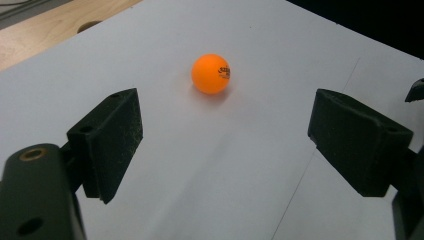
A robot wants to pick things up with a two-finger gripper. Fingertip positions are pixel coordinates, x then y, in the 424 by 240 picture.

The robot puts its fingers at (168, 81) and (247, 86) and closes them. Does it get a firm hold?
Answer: Yes

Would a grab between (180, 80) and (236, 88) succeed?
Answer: Yes

